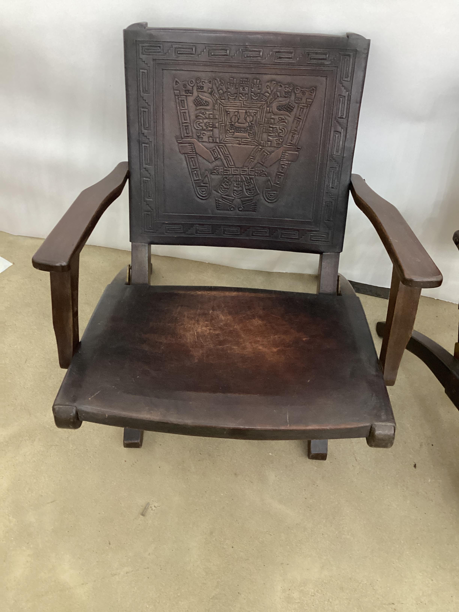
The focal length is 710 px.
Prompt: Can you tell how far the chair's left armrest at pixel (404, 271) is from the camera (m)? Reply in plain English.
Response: About 1.09 m from the camera.

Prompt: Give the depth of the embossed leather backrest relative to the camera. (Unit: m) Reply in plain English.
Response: About 1.37 m.

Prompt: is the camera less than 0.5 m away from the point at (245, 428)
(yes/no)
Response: No.

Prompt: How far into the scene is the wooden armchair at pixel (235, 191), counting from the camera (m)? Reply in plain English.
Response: Somewhere near 1.40 m.

